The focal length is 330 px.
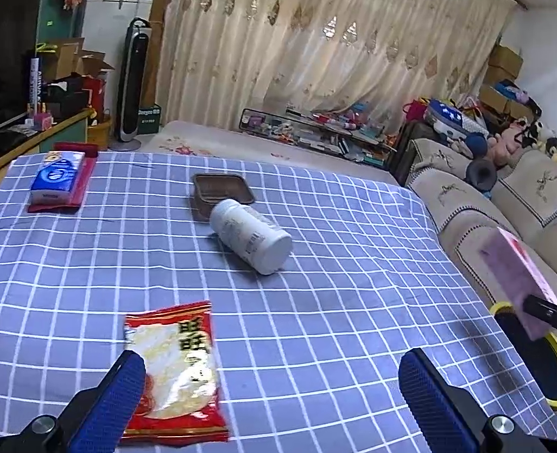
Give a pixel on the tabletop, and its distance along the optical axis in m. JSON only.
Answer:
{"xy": [326, 288], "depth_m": 0.328}

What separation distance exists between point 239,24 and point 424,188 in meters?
1.90

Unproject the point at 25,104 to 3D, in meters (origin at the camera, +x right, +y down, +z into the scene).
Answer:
(-1.362, -0.721, 1.353)

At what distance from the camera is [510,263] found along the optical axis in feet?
0.89

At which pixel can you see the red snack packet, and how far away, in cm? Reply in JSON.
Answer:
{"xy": [176, 372], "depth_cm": 19.1}

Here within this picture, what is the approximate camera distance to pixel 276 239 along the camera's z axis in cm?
30.2

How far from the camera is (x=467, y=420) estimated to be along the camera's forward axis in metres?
0.06

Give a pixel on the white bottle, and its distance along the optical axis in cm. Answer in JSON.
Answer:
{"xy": [252, 237], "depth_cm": 30.6}

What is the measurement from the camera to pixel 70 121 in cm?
156.1

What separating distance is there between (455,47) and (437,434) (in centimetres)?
320.7

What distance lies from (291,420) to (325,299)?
0.445ft

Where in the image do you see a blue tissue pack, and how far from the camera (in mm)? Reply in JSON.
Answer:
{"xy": [56, 177], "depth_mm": 317}

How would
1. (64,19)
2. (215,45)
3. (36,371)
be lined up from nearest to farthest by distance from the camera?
1. (36,371)
2. (64,19)
3. (215,45)

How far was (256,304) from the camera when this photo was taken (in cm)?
28.4

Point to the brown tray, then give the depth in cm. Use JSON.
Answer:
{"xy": [221, 188], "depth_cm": 39.4}

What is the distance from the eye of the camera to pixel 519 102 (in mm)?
1980

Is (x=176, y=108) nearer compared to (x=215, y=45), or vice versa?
(x=215, y=45)

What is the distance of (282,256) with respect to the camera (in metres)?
0.32

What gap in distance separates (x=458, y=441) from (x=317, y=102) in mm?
2925

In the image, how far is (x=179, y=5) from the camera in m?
2.23

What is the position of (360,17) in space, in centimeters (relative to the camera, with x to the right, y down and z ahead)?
(67.7, -175.4, 232.4)

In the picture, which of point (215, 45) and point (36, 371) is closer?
point (36, 371)
